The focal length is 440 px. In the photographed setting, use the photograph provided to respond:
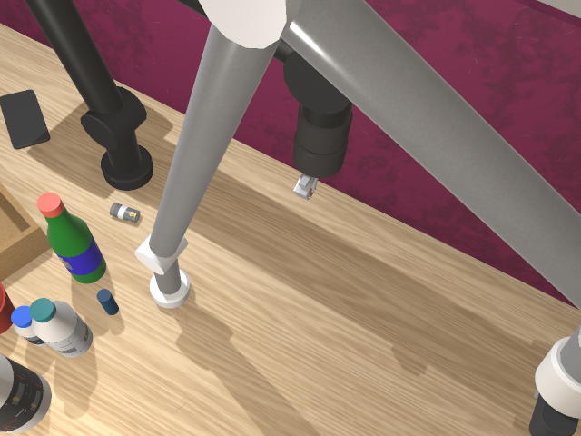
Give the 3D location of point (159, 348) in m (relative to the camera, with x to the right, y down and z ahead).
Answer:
(-0.221, 0.219, 0.739)

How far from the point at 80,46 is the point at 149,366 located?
50.5 cm

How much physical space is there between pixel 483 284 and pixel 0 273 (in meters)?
0.89

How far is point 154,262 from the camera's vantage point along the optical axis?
607 mm

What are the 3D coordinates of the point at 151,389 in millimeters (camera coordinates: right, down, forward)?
(-225, 275, 707)

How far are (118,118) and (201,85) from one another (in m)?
0.50

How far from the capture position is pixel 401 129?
233 mm

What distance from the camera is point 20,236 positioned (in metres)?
0.72

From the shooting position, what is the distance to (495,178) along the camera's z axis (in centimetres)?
23.9

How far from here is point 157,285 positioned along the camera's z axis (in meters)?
0.76

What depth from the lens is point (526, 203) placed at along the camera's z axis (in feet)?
0.80

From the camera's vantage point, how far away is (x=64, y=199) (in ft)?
2.77

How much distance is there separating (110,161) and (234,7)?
0.71m

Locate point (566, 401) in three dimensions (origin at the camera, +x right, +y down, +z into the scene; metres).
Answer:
(0.213, 0.141, 0.350)

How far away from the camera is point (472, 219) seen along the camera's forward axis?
840mm

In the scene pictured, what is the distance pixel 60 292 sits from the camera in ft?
2.48
